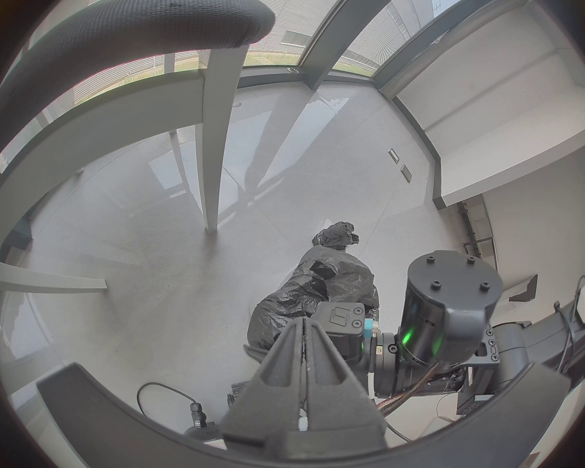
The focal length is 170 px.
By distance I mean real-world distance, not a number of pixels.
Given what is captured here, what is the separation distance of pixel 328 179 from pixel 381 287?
0.515m

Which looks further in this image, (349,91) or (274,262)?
(349,91)

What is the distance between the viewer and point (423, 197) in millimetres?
1097

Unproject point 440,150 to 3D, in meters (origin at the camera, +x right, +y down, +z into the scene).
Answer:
(1.963, -1.125, 1.597)

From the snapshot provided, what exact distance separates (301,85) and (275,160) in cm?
66.6

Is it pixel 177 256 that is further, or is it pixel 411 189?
pixel 411 189

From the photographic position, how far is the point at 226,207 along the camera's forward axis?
0.456m

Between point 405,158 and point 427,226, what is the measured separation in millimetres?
596

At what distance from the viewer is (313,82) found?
0.768 metres

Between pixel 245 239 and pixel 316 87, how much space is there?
3.319 ft

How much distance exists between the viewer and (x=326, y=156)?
2.260 ft

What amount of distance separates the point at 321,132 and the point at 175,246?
2.518 ft

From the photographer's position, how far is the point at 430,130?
5.033 ft

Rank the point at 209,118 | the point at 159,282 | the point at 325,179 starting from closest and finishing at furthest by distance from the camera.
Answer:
1. the point at 209,118
2. the point at 159,282
3. the point at 325,179

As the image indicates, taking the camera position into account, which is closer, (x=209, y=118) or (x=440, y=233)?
(x=209, y=118)

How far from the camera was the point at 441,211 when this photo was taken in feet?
4.182

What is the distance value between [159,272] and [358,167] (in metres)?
0.903

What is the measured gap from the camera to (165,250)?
1.174 ft

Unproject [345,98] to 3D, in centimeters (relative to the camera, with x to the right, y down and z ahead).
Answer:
(38.1, -100.4, 97.8)

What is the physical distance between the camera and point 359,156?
32.01 inches

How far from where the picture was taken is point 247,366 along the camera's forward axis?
367 millimetres

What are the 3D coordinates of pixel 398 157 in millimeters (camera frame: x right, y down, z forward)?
(812, -589, 1067)

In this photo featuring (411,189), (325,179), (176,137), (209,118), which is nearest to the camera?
(209,118)
